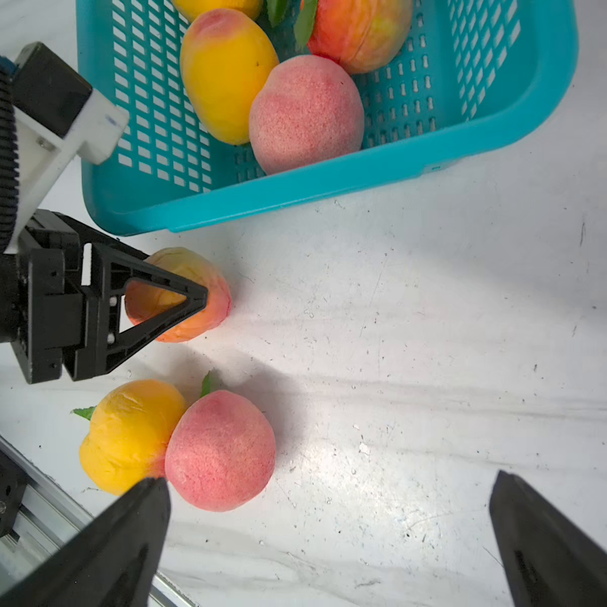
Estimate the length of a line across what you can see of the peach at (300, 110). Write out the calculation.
Actual span ≈ 7.2 cm
Edge pixels: (249, 125), (358, 95)
Apparent span = sqrt((358 - 249)^2 + (125 - 95)^2) = 113 px
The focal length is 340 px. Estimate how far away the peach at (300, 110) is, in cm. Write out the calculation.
Depth = focal length * actual span / apparent span = 340 * 7.2 / 113 = 21.7 cm
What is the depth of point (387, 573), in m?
0.244
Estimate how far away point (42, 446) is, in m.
0.352
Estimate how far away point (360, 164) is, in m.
0.158
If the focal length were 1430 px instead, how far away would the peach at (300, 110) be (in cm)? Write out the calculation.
Depth = focal length * actual span / apparent span = 1430 * 7.2 / 113 = 91.1 cm
